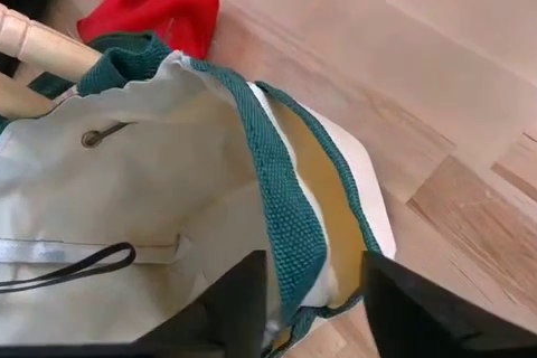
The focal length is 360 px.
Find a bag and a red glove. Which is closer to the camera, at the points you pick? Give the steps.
Bag: pixel (97, 184), depth ≈ 19.3 cm
Red glove: pixel (182, 18), depth ≈ 26.5 cm
Compare the depths: 19.3 < 26.5
Answer: bag
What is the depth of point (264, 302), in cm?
9.2
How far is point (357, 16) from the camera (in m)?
0.241
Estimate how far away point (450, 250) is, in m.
0.203
